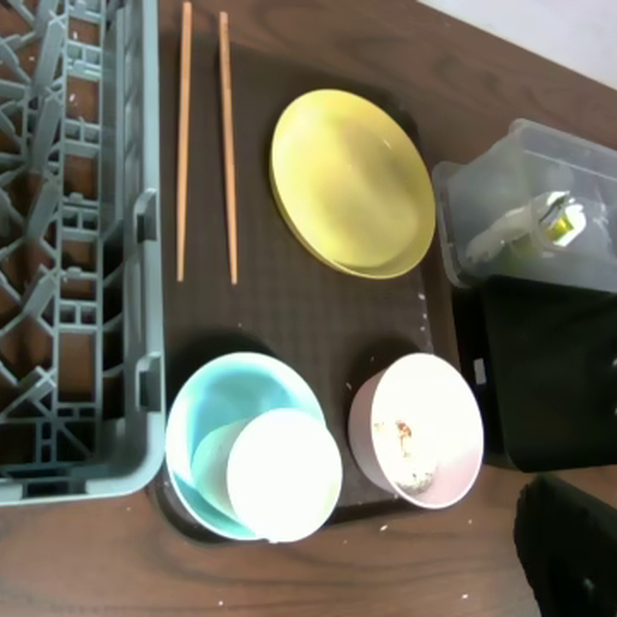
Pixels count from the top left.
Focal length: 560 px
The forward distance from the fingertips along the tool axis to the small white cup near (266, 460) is 18 centimeters.
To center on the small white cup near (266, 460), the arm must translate right.
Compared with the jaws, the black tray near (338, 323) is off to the right.
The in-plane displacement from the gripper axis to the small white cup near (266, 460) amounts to 1 centimeter to the right and 15 centimeters down.
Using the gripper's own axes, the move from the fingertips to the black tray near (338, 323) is 8 centimeters right, 15 centimeters down and 36 centimeters forward.
